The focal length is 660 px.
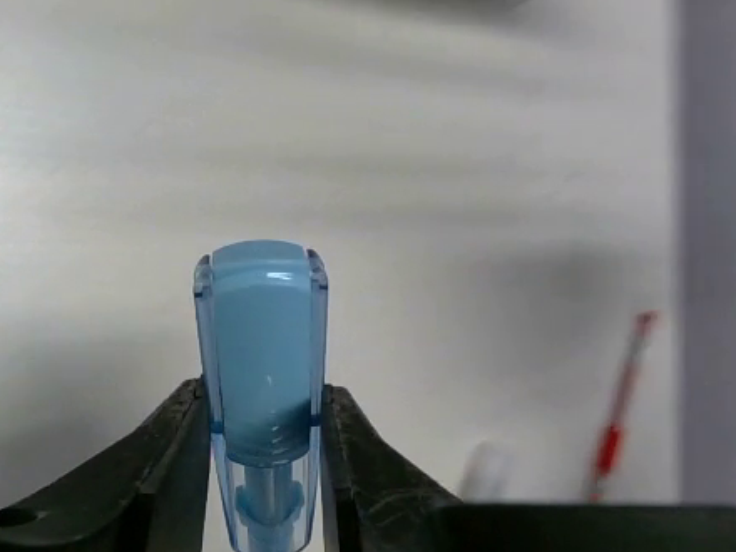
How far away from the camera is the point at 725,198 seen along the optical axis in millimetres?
504

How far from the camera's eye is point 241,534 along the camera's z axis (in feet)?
0.508

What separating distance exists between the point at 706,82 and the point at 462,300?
0.290 meters

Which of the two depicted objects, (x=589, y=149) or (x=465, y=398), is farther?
(x=589, y=149)

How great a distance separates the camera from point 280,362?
13.2 cm

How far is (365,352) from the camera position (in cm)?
31.0

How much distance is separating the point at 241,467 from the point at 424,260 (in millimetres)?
207

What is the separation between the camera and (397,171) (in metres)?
0.326

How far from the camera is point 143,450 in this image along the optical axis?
0.096 metres

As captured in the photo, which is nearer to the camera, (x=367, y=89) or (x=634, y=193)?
(x=367, y=89)

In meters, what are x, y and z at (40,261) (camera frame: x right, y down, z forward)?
(-0.112, -0.005, 0.215)

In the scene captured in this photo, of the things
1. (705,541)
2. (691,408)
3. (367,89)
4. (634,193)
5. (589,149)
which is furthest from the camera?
(691,408)

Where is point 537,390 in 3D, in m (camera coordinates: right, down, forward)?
(0.099, 0.068, 0.397)

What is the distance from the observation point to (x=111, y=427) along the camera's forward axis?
22.8cm

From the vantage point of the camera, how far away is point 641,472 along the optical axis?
18.58 inches

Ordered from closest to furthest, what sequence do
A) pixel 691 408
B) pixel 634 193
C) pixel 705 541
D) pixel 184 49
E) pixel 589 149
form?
1. pixel 705 541
2. pixel 184 49
3. pixel 589 149
4. pixel 634 193
5. pixel 691 408

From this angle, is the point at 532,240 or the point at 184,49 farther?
the point at 532,240

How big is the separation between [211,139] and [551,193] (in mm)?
223

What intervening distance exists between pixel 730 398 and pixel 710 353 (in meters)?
0.036

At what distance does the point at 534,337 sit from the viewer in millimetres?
395

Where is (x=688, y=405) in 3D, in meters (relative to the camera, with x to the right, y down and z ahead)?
(0.243, 0.100, 0.523)

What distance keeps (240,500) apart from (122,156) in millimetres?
143

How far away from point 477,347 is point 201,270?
10.05 inches
